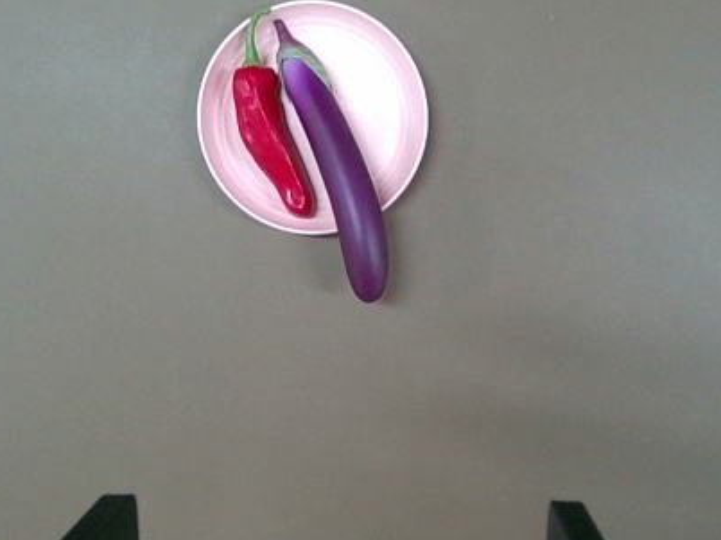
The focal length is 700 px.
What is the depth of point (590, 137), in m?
0.628
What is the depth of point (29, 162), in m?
0.623
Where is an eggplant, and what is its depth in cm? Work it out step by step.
Position in the image: (359, 225)
Endpoints: (295, 38), (382, 293)
Span in pixels = √((382 − 295)² + (293 − 38)²) = 269 px
True span ≈ 23.1 cm
Depth = focal length × true span ÷ span in pixels = 700 × 23.1 ÷ 269 = 60.1 cm
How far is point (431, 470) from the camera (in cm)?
65.8
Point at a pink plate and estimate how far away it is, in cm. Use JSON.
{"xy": [375, 78], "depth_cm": 61.2}
